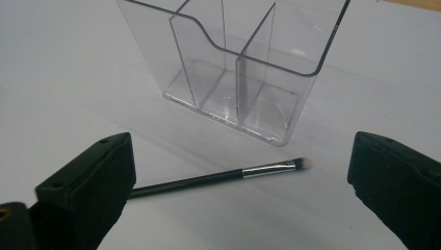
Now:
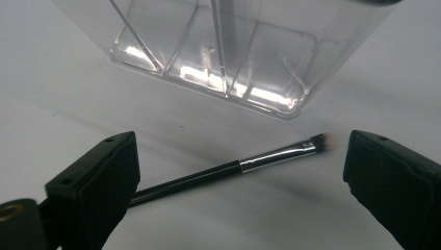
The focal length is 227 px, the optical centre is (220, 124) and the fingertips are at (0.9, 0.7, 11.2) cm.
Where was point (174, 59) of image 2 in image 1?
[205, 101]
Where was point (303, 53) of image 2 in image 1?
[291, 105]
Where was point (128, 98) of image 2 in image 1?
[171, 122]
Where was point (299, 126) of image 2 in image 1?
[286, 151]
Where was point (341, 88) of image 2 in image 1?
[316, 129]
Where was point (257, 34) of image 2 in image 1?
[262, 90]
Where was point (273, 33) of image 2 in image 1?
[273, 91]
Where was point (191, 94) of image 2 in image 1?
[214, 123]
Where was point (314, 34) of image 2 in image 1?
[298, 94]
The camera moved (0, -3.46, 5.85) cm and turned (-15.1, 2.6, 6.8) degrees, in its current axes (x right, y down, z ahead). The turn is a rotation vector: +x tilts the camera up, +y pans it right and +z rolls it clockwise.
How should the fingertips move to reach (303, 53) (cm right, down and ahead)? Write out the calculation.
Match in image 1: (291, 105)
Lens distortion: small
Corrected for the turn = (291, 105) rotated by (15.1, -2.6, -6.8) degrees = (277, 34)
Disparity in x = 277 - 303 = -26 px
Pixels from centre = 277 - 220 = 57 px
Depth = (focal length * move right - pixels from centre * move ahead) / disparity = (227 * 0 - 57 * 5.85) / (-26) = (0 - 333.45) / (-26) = -333.45 / (-26) = 12.8 cm
Right of the camera = (x - centre x) * depth / focal length = (303 - 220) * 12.8 / 227 = 4.7 cm
Down from the camera = (y - centre y) * depth / focal length = (53 - 124) * 12.8 / 227 = -4.0 cm
From the fingertips = (right, down, depth) - fingertips = (4.7, -4.0, 12.8) - (0.9, 0.7, 11.2) = (3.8, -4.7, 1.6) cm
Between the fingers? no
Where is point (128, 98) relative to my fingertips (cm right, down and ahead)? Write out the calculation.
Match in image 1: (171, 122)
Lens distortion: small
Corrected for the turn = (171, 122) rotated by (15.1, -2.6, -6.8) degrees = (155, 67)
Disparity in y = 67 - 98 = -31 px
Pixels from centre = 67 - 124 = -57 px
Depth = (focal length * move down - pixels from centre * move ahead) / disparity = (227 * (-3.46) - (-57) * 5.85) / (-31) = (-785.42 - (-333.45)) / (-31) = -451.97 / (-31) = 14.6 cm
Right of the camera = (x - centre x) * depth / focal length = (128 - 220) * 14.6 / 227 = -5.9 cm
Down from the camera = (y - centre y) * depth / focal length = (98 - 124) * 14.6 / 227 = -1.7 cm
From the fingertips = (right, down, depth) - fingertips = (-5.9, -1.7, 14.6) - (0.9, 0.7, 11.2) = (-6.8, -2.4, 3.4) cm
Between the fingers? no
